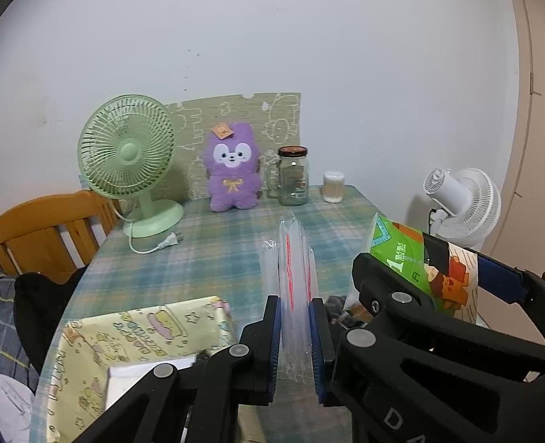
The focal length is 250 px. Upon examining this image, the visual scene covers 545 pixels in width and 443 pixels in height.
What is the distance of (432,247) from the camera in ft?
0.364

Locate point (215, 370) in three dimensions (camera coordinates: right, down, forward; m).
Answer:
(-0.018, 0.043, 0.062)

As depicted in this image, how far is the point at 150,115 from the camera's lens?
0.412 meters

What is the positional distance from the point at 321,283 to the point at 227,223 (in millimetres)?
276

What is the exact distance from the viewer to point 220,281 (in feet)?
1.289

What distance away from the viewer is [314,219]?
557 mm

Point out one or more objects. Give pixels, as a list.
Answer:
- clear plastic bag (291,256)

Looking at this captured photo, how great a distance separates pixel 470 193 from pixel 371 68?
0.504 meters

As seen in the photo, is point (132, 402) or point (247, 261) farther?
point (247, 261)

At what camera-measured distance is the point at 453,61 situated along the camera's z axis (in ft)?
1.828

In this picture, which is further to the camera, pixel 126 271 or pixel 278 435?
pixel 126 271

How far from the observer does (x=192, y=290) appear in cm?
37.5

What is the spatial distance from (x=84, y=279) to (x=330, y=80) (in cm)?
77.3

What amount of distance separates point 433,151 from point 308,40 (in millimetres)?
578

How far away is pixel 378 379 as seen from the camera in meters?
0.044

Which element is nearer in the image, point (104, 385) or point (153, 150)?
point (104, 385)

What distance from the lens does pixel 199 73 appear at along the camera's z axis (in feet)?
1.749

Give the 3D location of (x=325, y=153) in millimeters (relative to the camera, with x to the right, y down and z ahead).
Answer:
(153, -200, 693)
